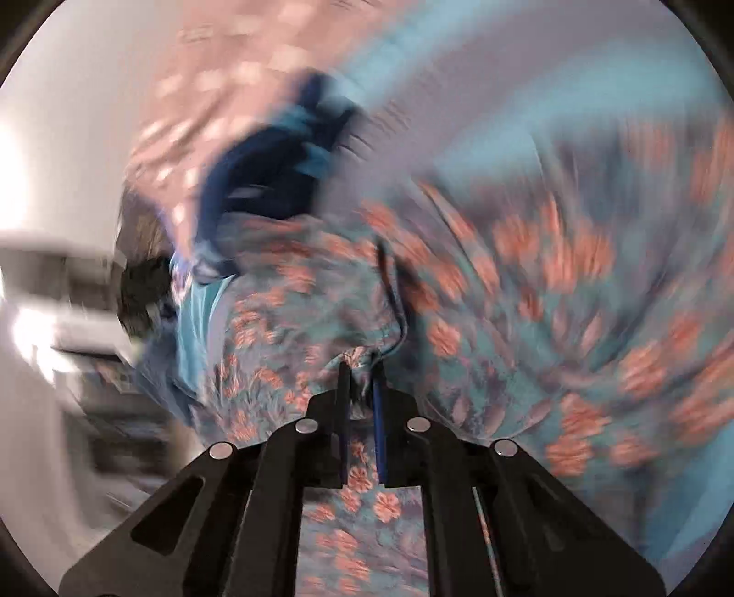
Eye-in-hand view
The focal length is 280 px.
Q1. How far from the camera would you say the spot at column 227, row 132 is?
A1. 58.3 cm

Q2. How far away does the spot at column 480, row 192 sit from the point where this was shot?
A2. 12.5 cm

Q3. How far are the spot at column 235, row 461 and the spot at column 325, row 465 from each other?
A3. 2.6 cm

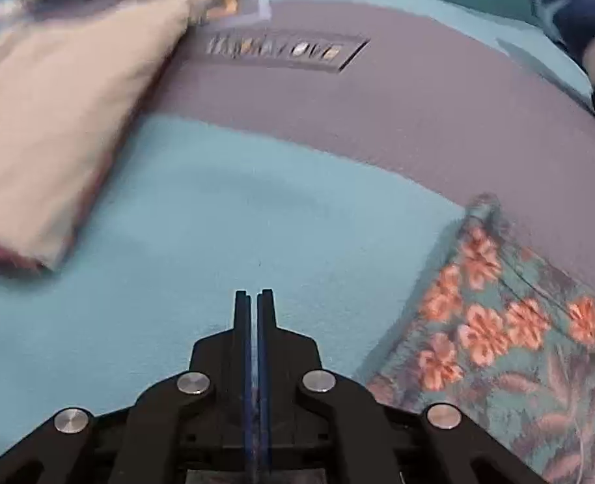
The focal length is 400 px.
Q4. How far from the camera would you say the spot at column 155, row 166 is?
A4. 23.6 cm

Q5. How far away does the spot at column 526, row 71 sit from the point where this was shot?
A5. 21.6 cm

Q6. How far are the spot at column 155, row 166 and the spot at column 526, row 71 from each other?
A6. 25.1 cm

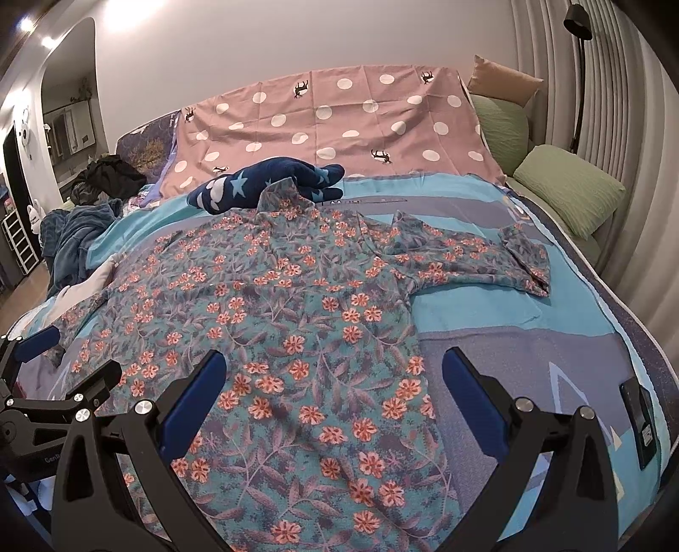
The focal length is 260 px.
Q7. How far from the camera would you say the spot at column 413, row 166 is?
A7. 83.0 cm

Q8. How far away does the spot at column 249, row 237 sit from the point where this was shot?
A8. 39.3 cm

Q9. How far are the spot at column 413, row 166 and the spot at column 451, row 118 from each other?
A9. 38.7 cm

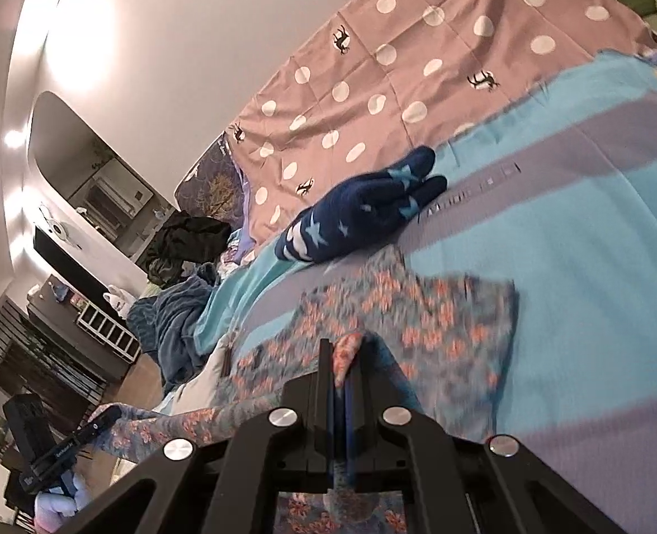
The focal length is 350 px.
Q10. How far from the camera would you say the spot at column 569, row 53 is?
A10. 53.1 cm

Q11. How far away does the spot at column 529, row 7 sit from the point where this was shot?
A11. 60.1 cm

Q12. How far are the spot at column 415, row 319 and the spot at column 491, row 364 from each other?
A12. 11.3 cm

